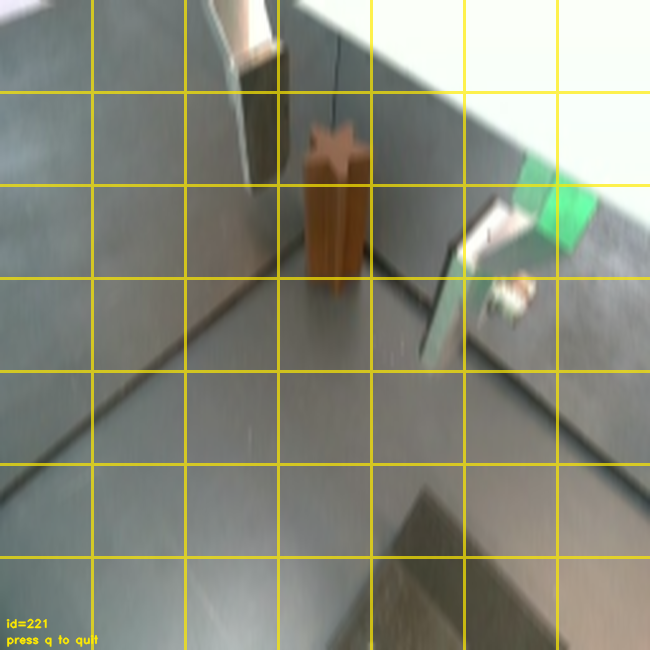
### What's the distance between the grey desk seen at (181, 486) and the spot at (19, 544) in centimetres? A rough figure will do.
11 cm

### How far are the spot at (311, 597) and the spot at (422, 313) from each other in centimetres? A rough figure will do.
20 cm

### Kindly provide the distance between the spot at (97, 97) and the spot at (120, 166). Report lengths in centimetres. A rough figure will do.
4 cm

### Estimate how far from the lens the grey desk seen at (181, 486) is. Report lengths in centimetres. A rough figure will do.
29 cm

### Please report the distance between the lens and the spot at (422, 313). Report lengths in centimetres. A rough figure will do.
36 cm

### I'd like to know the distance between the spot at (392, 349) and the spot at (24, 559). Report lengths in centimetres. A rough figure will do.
29 cm

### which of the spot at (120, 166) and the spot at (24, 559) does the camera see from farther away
the spot at (120, 166)

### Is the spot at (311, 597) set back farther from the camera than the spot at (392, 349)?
no

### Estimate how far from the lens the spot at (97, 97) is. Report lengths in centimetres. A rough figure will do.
30 cm

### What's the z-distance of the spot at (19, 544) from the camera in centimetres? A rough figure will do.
27 cm

